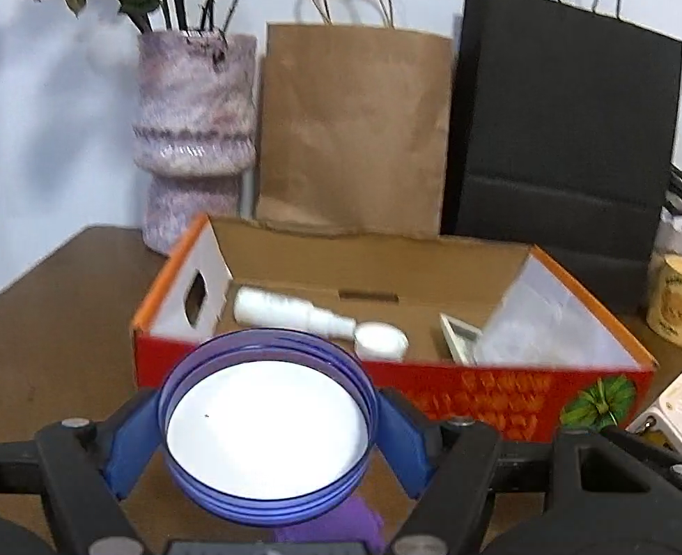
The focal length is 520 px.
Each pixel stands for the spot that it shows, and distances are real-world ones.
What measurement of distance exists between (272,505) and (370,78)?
0.49m

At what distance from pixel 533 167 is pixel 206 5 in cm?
36.4

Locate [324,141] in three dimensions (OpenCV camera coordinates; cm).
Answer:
(-1.5, -14.6, 54.9)

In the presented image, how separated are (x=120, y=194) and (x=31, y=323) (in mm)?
297

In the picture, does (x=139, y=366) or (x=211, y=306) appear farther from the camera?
(x=211, y=306)

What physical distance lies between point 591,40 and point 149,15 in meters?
0.46

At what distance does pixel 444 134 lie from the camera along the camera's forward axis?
1.788 ft

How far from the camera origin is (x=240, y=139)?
1.696ft

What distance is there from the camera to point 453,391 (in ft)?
0.94

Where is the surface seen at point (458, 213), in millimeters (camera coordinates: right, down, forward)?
(123, -66, 527)

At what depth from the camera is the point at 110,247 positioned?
0.55m

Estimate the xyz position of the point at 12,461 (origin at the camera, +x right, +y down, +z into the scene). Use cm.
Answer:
(-6.3, 3.7, 8.2)

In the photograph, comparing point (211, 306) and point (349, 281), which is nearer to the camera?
point (211, 306)

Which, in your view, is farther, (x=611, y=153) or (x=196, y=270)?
(x=611, y=153)

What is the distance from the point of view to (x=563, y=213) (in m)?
0.53

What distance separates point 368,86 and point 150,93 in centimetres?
22.6

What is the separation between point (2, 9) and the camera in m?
0.53

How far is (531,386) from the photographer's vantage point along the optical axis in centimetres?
29.0

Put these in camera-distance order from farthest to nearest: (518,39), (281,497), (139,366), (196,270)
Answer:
(518,39), (196,270), (139,366), (281,497)

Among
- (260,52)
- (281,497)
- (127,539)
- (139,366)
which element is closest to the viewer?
(127,539)

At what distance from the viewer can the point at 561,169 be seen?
0.51 meters

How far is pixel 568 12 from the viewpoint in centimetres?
45.7

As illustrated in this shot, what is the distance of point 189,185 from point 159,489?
0.34 meters
